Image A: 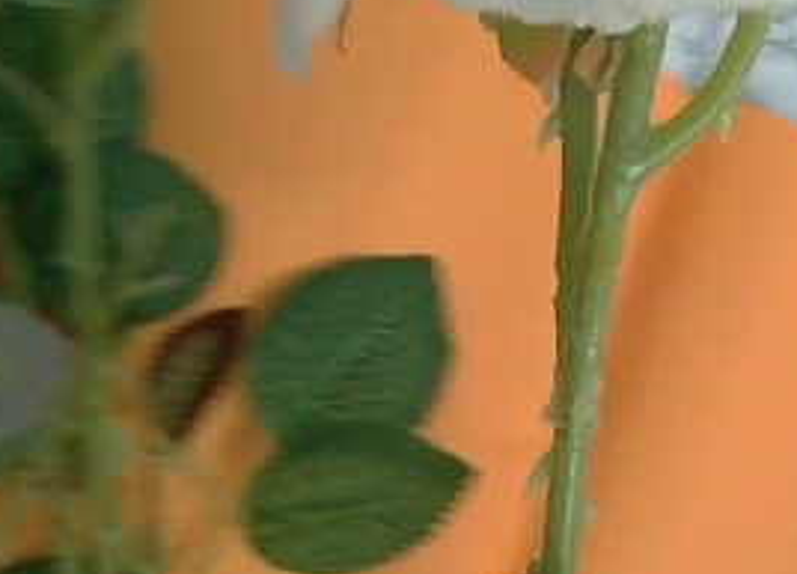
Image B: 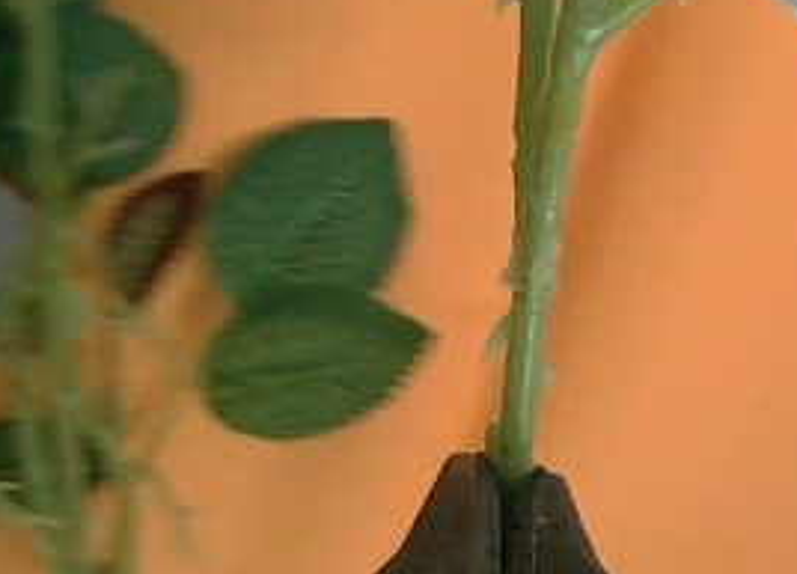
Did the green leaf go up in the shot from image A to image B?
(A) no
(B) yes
B
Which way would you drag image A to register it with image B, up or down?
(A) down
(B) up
B
